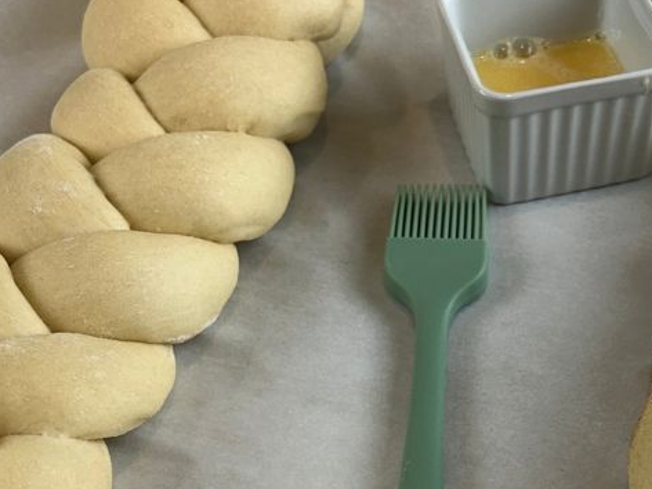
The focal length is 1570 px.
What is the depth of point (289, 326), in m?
0.55
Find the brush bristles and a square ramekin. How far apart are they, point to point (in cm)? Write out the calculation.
Brush bristles: at (438, 212), depth ≈ 57.0 cm
Square ramekin: at (565, 112), depth ≈ 55.5 cm
Offset in the image plane ≈ 5.5 cm
Depth offset = 57.0 − 55.5 = 1.5 cm
Total distance = √(offset in the image plane² + depth offset²) = √(5.5² + 1.5²) = 5.7 cm
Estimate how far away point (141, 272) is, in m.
0.51
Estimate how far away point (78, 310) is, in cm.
50.4
